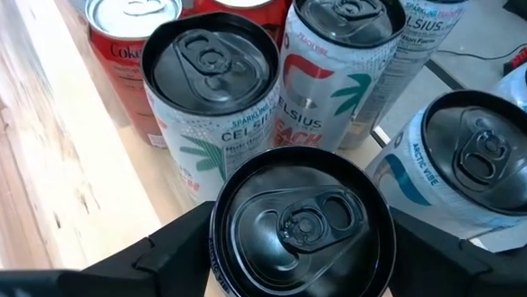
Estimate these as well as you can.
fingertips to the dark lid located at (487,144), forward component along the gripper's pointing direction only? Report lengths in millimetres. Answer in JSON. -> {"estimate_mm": 13}
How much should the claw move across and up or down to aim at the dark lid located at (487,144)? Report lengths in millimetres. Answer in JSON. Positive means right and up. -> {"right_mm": 75, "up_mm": 24}
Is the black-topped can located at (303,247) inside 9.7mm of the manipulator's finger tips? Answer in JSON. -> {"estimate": false}
